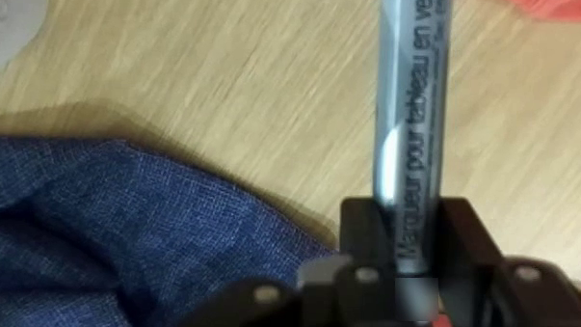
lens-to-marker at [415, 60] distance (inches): 6.1
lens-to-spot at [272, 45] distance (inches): 15.7
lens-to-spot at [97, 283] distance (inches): 17.3
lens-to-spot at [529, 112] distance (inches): 16.2
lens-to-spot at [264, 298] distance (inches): 4.7
